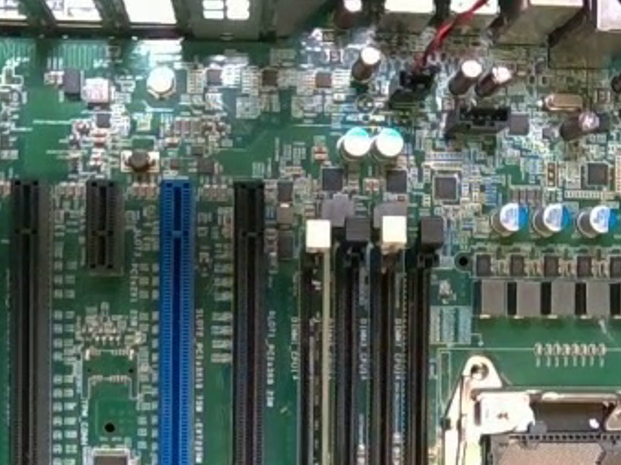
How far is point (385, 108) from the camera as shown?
22.0 cm

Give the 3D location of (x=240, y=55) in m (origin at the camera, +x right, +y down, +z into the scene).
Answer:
(-0.021, -0.051, 0.217)

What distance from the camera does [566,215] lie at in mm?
214

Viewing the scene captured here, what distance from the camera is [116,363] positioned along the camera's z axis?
0.203 metres

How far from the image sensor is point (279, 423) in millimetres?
206

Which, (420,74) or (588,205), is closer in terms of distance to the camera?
(420,74)

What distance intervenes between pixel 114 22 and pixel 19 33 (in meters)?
0.029

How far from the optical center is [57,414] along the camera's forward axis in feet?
0.654

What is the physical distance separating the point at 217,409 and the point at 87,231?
62 mm

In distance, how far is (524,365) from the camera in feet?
0.704

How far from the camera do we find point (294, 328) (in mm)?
209

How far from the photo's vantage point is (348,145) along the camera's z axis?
209mm

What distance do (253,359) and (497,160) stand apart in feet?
0.307

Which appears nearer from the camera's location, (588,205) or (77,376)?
(77,376)

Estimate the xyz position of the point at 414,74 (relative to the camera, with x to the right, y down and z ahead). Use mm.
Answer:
(28, -42, 202)

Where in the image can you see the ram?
(321, 420)

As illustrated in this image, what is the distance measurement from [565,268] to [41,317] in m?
0.154
